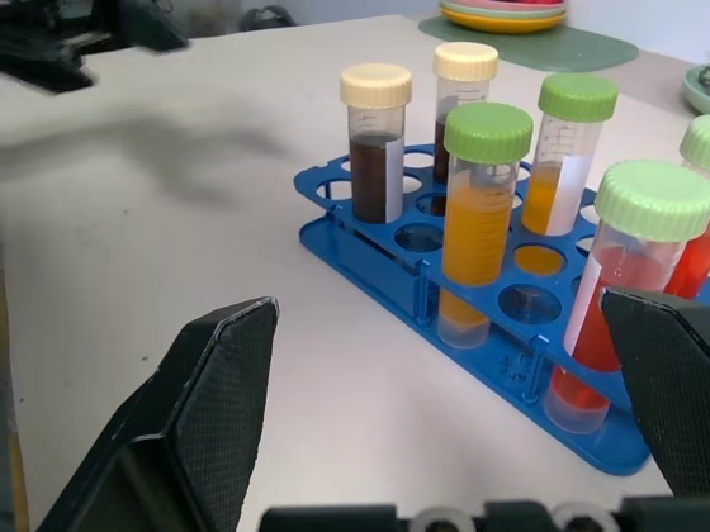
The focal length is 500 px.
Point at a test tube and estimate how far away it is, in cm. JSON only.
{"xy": [375, 89], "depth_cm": 22.4}
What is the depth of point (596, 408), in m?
0.20
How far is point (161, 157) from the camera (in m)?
0.42
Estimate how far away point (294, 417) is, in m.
0.23
